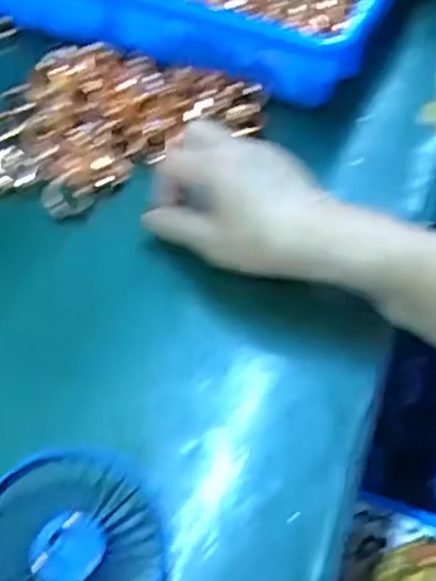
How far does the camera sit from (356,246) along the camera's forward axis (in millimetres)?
381

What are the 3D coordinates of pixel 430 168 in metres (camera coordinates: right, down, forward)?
(0.143, -0.082, 0.495)

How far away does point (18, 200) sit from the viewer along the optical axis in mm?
456

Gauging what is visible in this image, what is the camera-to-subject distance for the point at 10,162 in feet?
1.52

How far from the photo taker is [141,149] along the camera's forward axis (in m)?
0.48

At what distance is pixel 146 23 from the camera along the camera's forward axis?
1.649 ft

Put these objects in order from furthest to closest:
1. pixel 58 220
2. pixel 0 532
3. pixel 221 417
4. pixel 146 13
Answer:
1. pixel 146 13
2. pixel 58 220
3. pixel 221 417
4. pixel 0 532

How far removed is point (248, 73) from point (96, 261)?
0.19 meters

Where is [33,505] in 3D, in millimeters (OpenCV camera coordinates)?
(-85, 99, 331)

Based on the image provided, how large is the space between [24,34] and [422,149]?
1.055 feet

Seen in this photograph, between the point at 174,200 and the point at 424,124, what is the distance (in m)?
0.21

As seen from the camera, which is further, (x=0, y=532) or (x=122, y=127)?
(x=122, y=127)

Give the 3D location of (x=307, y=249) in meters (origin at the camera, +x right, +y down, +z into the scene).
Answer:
(0.047, -0.022, 0.389)

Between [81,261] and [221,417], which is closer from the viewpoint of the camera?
[221,417]

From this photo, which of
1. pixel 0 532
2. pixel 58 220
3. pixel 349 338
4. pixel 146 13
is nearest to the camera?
pixel 0 532

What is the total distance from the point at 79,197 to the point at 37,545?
0.22 metres

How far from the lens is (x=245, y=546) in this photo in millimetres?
337

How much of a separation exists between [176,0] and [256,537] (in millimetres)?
353

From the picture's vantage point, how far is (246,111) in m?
0.50

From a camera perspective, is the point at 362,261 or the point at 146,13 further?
the point at 146,13

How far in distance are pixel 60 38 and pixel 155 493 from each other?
0.38 m

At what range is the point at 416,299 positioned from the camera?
1.263 ft

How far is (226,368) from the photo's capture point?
0.39 meters
